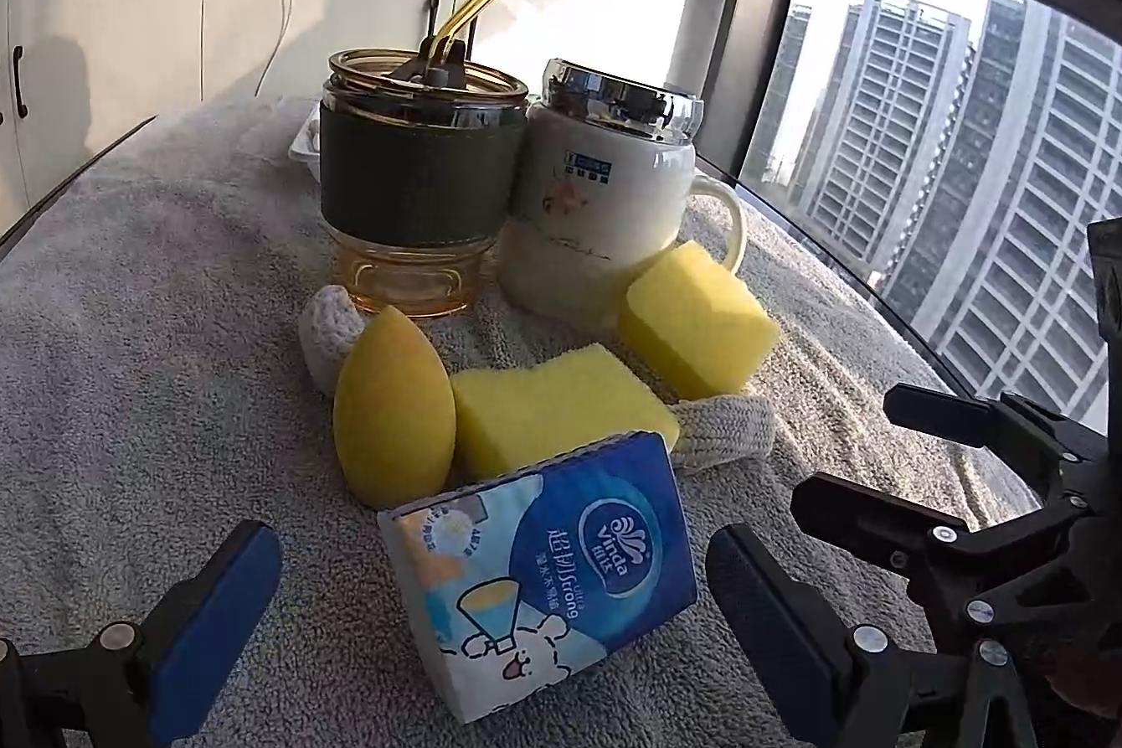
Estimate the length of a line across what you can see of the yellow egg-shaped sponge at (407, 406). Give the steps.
Real size ≈ 3.7 cm
Edges: (333, 410), (454, 404)
Apparent size = √((454 − 333)² + (410 − 404)²) = 121 px
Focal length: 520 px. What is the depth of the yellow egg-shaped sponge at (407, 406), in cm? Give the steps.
Depth = focal length × real size ÷ apparent size = 520 × 3.7 ÷ 121 = 15.9 cm
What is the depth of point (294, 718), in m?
0.103
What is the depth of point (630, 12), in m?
0.670
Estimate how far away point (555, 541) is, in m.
0.111
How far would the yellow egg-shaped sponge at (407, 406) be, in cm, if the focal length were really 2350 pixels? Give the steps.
Depth = focal length × real size ÷ apparent size = 2350 × 3.7 ÷ 121 = 71.9 cm
